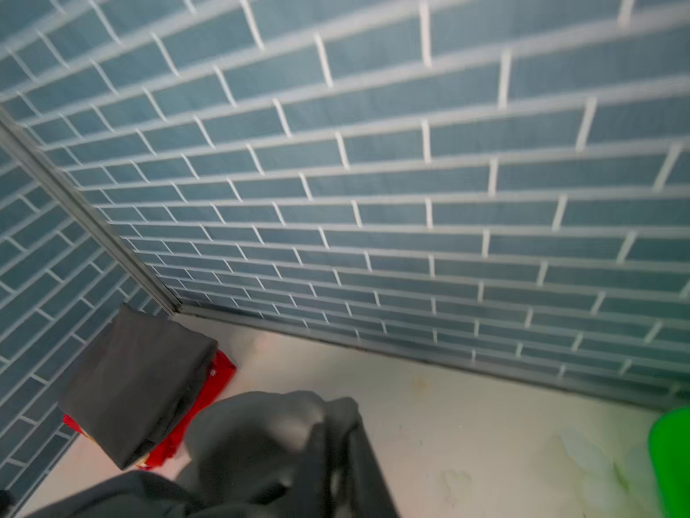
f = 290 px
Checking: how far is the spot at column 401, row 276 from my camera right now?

The camera is 441 mm from the spot at column 401, row 276.

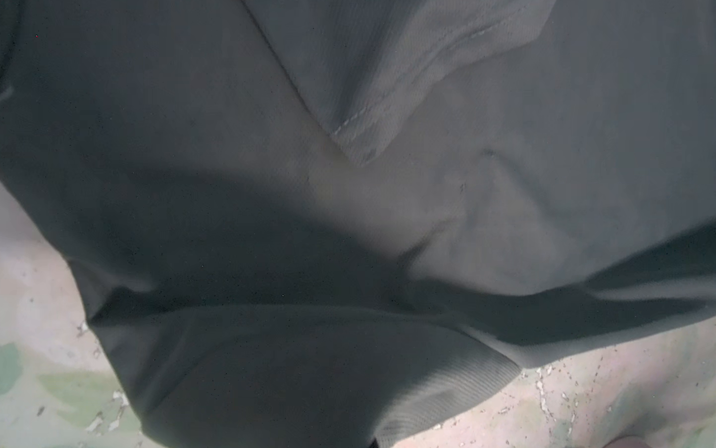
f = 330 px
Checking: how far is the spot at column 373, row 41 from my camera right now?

The camera is 121 mm from the spot at column 373, row 41.

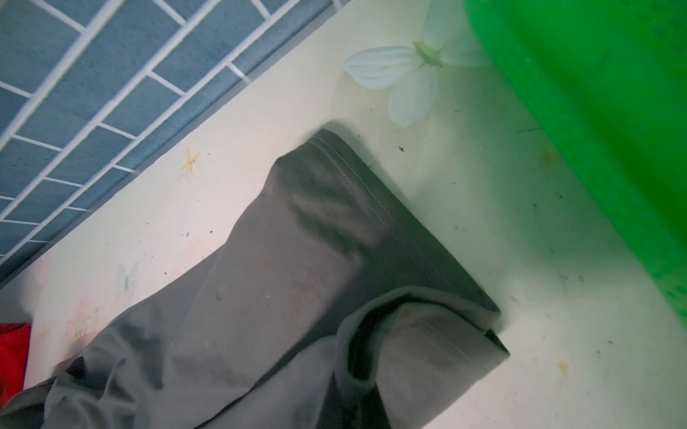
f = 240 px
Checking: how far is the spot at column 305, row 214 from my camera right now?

The camera is 170 mm from the spot at column 305, row 214.

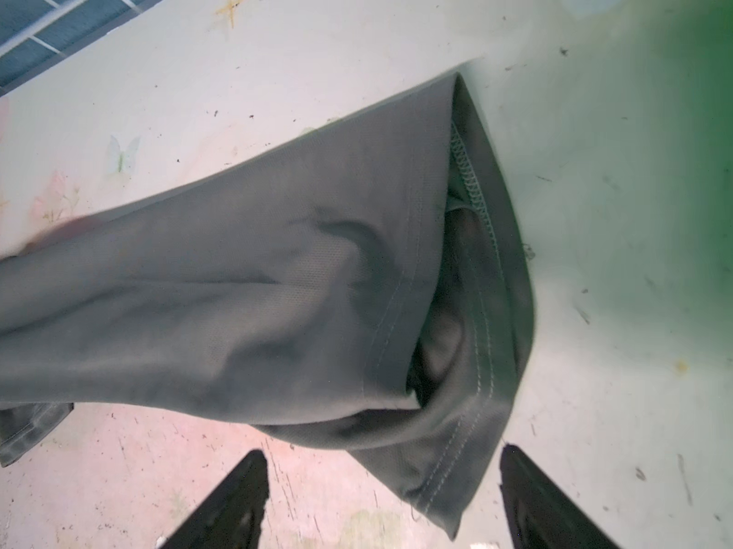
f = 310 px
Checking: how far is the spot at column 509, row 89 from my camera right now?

The camera is 160 mm from the spot at column 509, row 89.

